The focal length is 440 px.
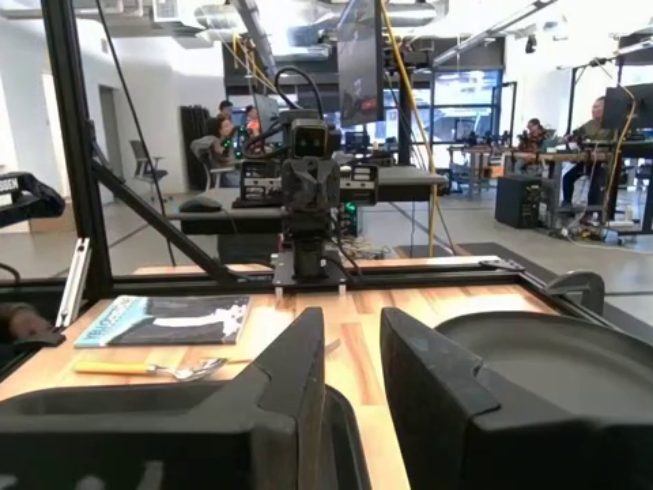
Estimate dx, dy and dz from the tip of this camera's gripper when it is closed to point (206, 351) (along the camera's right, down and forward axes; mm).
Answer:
(-160, 116, 441)

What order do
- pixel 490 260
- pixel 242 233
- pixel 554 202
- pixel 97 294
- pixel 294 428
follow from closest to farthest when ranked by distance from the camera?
pixel 294 428 < pixel 97 294 < pixel 490 260 < pixel 242 233 < pixel 554 202

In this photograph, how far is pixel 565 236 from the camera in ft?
14.20

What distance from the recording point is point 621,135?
3.74 metres

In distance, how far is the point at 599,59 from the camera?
16.415ft

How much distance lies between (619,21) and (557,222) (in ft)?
7.76

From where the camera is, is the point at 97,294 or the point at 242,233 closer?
the point at 97,294

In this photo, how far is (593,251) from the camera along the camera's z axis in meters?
3.92

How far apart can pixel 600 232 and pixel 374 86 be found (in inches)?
155.32

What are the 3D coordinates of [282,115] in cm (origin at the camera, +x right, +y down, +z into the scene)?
(-6.7, -19.5, 66.2)

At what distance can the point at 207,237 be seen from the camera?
1302mm

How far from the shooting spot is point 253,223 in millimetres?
1200

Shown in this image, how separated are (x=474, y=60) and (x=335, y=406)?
582.6 centimetres

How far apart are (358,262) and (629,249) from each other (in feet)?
13.19

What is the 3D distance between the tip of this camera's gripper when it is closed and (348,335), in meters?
0.50

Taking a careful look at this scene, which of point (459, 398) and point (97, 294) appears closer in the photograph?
point (459, 398)

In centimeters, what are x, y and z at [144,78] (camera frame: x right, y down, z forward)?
(-218.5, -200.3, 522.0)

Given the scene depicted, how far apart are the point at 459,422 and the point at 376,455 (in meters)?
0.35

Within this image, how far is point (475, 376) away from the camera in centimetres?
6.9

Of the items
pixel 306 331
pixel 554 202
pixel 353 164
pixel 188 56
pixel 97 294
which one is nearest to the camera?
pixel 306 331

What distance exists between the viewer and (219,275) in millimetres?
761

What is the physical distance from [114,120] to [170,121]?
71.8 centimetres

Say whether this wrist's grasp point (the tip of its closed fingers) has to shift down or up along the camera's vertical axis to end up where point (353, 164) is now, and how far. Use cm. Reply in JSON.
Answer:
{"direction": "up", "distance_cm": 13.4}

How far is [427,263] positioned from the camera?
2.880ft

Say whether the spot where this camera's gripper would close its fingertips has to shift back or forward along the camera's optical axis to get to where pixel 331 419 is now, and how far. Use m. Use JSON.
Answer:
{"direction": "forward", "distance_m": 0.289}

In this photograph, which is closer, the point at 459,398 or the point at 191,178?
the point at 459,398

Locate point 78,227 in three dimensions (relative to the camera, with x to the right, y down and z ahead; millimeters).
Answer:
(-404, -28, 703)
